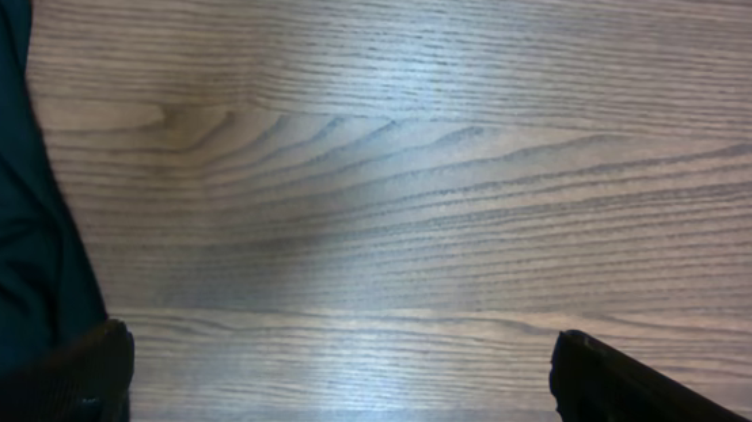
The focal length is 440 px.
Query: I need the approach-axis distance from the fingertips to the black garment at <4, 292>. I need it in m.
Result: 0.127
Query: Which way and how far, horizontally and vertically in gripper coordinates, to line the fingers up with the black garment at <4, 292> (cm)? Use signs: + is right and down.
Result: -19.4, 9.0
